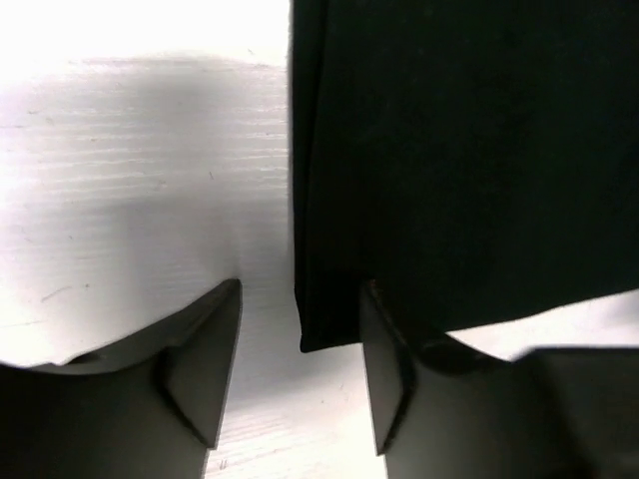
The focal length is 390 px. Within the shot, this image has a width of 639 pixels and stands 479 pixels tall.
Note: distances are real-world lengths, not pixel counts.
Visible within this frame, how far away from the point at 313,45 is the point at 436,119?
52mm

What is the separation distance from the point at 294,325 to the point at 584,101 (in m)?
0.149

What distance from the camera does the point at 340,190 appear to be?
0.462 feet

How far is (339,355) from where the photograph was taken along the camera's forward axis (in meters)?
0.178

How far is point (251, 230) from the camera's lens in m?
0.140

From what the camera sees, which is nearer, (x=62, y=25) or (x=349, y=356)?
(x=62, y=25)

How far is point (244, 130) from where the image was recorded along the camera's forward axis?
12.5 centimetres

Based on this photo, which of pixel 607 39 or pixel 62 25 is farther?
pixel 607 39

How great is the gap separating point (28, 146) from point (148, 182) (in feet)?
0.107

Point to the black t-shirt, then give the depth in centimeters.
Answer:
[459, 150], 14.8 centimeters

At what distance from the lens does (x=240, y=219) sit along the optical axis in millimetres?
137

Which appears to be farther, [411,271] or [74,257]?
[411,271]

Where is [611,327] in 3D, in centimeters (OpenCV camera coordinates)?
(18.1, 5.1, 23.4)

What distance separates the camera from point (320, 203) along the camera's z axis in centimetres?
14.0

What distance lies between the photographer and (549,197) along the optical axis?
172mm

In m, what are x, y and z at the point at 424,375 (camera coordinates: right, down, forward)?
(0.018, 0.021, 0.062)

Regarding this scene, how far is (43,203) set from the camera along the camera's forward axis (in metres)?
0.117

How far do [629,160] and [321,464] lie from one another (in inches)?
8.32
